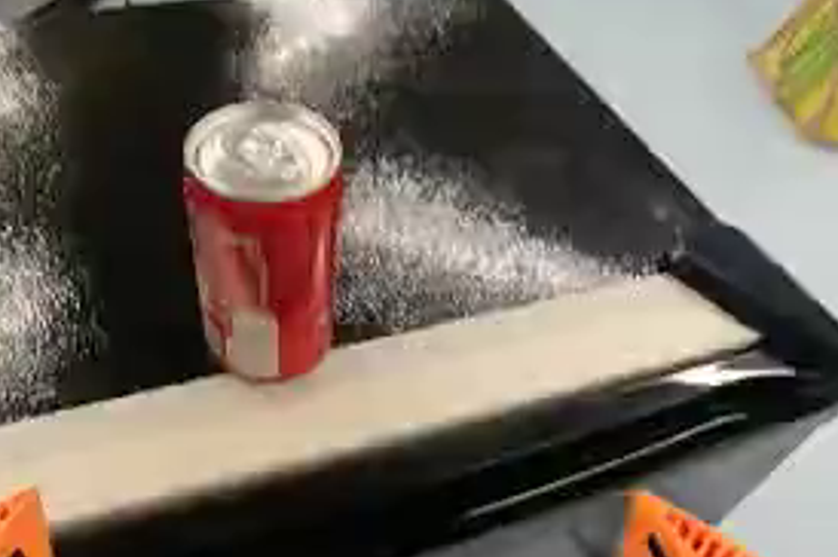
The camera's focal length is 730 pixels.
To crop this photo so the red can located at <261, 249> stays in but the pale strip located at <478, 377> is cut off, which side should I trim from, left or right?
right
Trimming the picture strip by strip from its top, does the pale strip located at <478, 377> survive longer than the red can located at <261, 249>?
yes
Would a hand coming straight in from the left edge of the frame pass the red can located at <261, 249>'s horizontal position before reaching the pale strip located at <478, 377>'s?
yes
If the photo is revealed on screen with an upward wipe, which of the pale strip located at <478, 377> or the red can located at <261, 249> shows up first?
the pale strip
